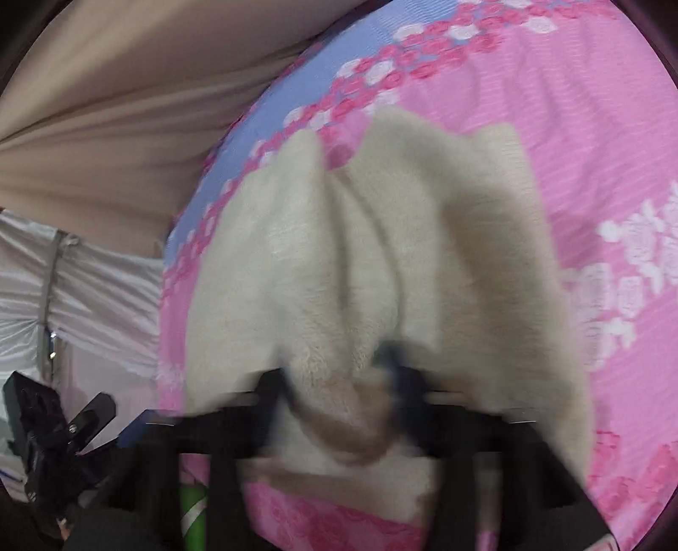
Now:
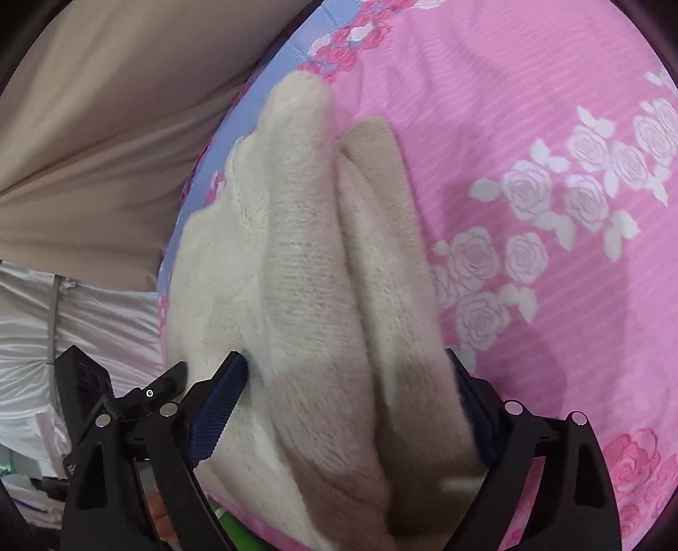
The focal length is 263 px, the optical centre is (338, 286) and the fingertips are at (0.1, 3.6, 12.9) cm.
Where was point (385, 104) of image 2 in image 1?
[504, 115]
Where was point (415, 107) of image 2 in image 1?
[540, 129]
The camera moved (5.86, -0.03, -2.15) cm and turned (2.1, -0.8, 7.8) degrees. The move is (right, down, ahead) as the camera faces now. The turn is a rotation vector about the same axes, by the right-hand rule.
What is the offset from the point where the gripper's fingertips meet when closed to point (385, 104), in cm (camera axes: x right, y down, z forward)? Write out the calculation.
In image 1: (504, 115)
Lens distortion: too large to triangulate
Depth ≈ 12.8 cm
Right of the camera ≈ 2.8 cm
Down from the camera ≈ -10.8 cm
From the fingertips = (right, down, depth) − fingertips = (2.8, -10.8, 12.8) − (0.1, 3.6, 12.9) = (2.7, -14.4, -0.1) cm
Would the fingertips close on that exact spot? no
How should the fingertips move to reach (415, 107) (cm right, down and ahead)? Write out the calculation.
In image 1: (540, 129)
Lens distortion: too large to triangulate
Depth ≈ 11.3 cm
Right of the camera ≈ 4.1 cm
Down from the camera ≈ -9.6 cm
From the fingertips = (right, down, depth) − fingertips = (4.1, -9.6, 11.3) − (0.1, 3.6, 12.9) = (4.0, -13.2, -1.6) cm
Would the fingertips close on that exact spot? no
